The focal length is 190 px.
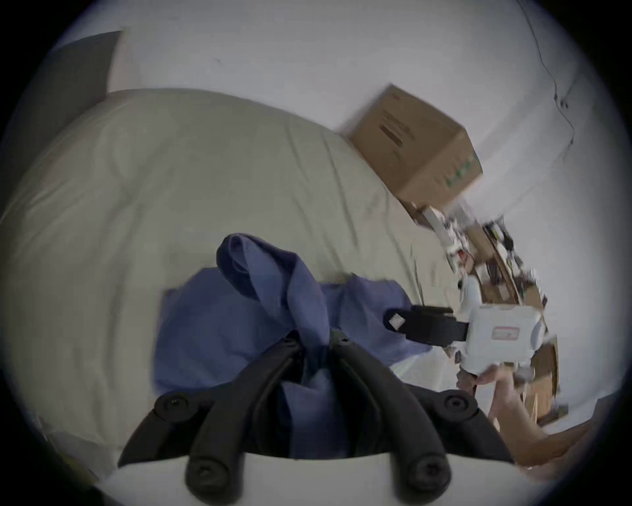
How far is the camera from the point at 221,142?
0.40m

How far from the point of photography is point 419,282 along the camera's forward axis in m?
0.50

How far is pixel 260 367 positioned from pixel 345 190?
1.865ft

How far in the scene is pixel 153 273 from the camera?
0.18m

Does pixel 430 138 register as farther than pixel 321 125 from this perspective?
No

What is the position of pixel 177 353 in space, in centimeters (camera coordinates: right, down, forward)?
(-14.8, 10.7, 14.6)

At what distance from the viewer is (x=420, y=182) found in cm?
79.7

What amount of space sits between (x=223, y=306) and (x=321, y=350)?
0.16m

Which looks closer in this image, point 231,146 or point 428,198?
point 231,146

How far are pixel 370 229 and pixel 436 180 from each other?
638 mm

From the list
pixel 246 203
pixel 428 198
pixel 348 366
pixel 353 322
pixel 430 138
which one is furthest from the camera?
pixel 428 198

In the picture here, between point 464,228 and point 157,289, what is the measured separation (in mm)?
1628

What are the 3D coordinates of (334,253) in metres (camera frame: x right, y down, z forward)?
(0.036, -0.002, 0.376)

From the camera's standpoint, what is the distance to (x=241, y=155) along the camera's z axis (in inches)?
16.07

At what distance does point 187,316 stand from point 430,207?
3.959 feet

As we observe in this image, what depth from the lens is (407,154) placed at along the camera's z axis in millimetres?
776

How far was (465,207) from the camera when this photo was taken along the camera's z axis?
1071 millimetres

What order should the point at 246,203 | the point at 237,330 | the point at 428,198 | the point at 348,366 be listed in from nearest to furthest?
1. the point at 348,366
2. the point at 237,330
3. the point at 246,203
4. the point at 428,198

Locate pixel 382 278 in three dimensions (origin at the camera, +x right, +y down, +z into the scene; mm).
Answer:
(154, 58, 413)

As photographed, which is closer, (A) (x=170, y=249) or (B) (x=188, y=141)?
(A) (x=170, y=249)

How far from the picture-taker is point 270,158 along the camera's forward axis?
1.514ft

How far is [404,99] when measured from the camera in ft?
2.43

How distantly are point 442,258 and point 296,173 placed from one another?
744 millimetres
